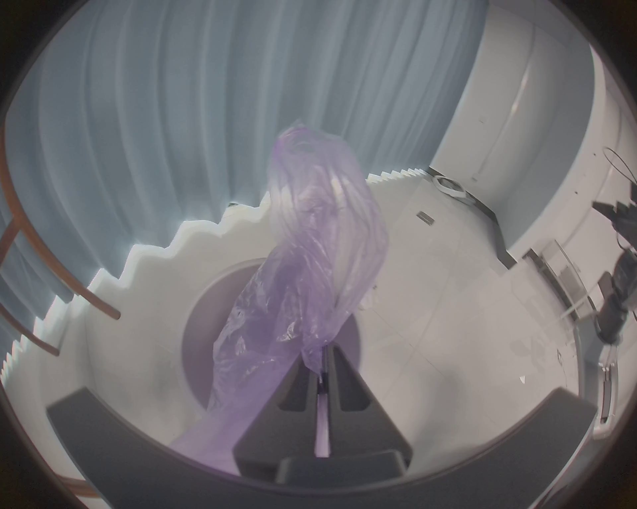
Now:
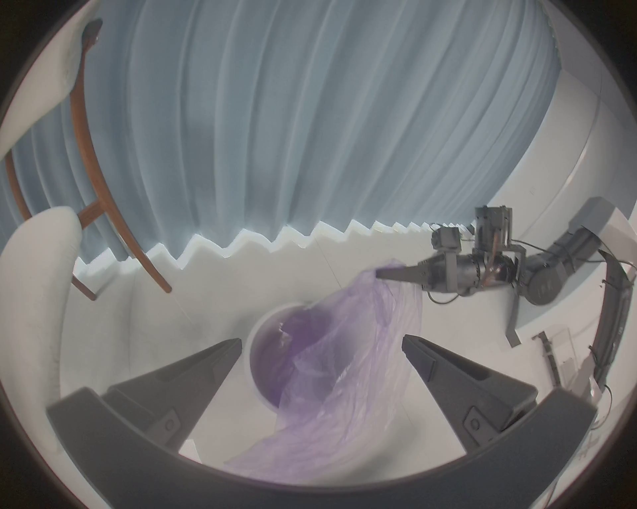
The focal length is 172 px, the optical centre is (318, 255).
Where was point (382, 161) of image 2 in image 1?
[316, 102]
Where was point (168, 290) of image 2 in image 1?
[117, 316]
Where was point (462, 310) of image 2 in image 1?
[450, 243]
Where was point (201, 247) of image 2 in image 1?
[143, 257]
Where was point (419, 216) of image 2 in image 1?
[376, 164]
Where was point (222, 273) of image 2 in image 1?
[170, 276]
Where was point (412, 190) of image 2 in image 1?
[360, 134]
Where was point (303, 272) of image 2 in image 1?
[263, 247]
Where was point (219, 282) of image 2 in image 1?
[168, 287]
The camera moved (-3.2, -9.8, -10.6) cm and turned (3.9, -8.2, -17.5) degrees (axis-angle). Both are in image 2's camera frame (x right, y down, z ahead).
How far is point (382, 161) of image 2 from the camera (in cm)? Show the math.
In image 1: (316, 102)
Lens distortion: too large to triangulate
Estimated depth ≈ 59.2 cm
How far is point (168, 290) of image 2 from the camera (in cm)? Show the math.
In image 1: (117, 316)
Lens distortion: too large to triangulate
Estimated depth ≈ 44.8 cm
